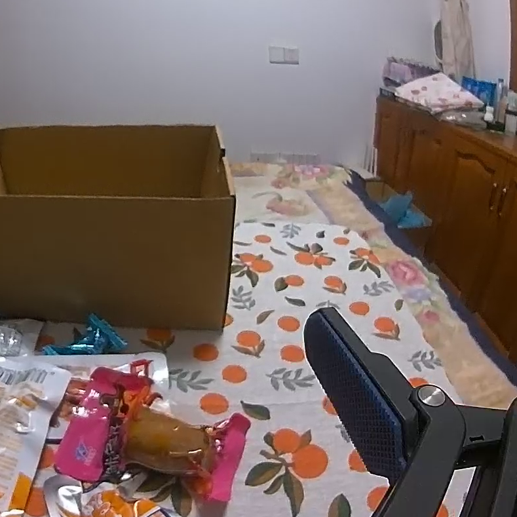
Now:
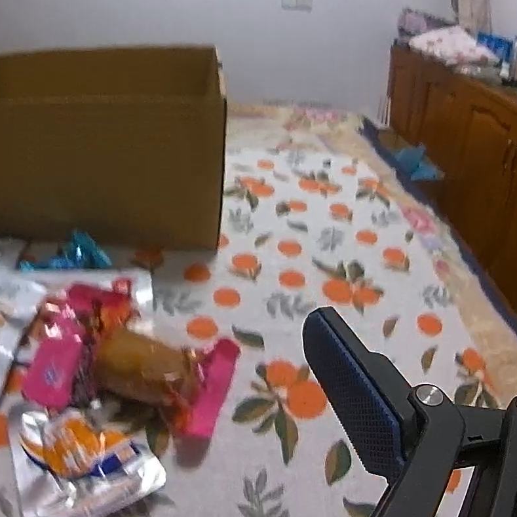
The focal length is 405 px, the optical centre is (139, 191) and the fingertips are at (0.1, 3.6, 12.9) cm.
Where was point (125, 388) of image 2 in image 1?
[150, 461]
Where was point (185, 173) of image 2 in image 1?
[194, 263]
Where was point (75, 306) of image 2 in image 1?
[99, 389]
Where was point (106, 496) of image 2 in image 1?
out of view
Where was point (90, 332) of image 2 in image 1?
[115, 412]
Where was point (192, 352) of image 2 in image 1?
[210, 429]
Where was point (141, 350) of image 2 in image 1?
[165, 429]
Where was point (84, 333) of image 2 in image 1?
[110, 413]
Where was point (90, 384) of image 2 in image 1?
[120, 460]
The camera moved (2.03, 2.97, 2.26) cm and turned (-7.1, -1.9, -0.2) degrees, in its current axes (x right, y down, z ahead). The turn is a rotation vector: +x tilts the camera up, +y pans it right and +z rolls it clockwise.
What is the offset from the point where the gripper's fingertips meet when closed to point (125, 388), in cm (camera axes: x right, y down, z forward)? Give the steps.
Same point in image 1: (150, 461)
Lens distortion: too large to triangulate
Estimated depth ≈ 18.1 cm
Right of the camera ≈ -0.7 cm
Down from the camera ≈ 9.6 cm
Offset = (right, down, depth) − fingertips = (-0.7, 9.6, 18.1) − (0.1, 3.6, 12.9) = (-0.8, 6.0, 5.2) cm
Between the fingers? no
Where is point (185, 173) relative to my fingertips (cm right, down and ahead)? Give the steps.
Same point in image 1: (194, 263)
Lens distortion: small
Without the rotation = (194, 263) rotated by (7.1, 1.9, 0.2) degrees = (207, 213)
Parallax in y = 213 − 173 = 40 px
Pixels from centre = 213 − 191 = 22 px
Depth = (focal length × move down − pixels from centre × move ahead) ÷ parallax = (405 × 2.97 − 22 × 2.26) ÷ 40 = (1202.85 − 49.72) ÷ 40 = 1153.13 ÷ 40 = 28.8 cm
Right of the camera = (x − centre x) × depth ÷ focal length = (185 − 139) × 28.8 ÷ 405 = 3.3 cm
Down from the camera = (y − centre y) × depth ÷ focal length = (173 − 191) × 28.8 ÷ 405 = -1.3 cm
Offset = (right, down, depth) − fingertips = (3.3, -1.3, 28.8) − (0.1, 3.6, 12.9) = (3.2, -4.9, 15.9) cm
Between the fingers? no
